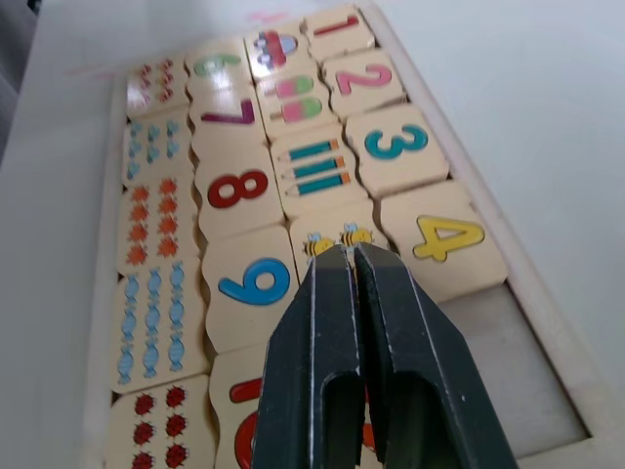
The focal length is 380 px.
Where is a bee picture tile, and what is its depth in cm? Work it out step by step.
Location: (248, 269)
Edges: (210, 298), (296, 278)
Span in the image = sqrt((296 - 210)^2 + (298 - 278)^2) = 88 px
Real span: about 2.6 cm
Depth = focal length * real span / span in the image = 380 * 2.6 / 88 = 11.2 cm
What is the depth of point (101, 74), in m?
0.19
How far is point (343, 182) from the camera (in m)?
0.13
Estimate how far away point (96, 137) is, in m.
0.17
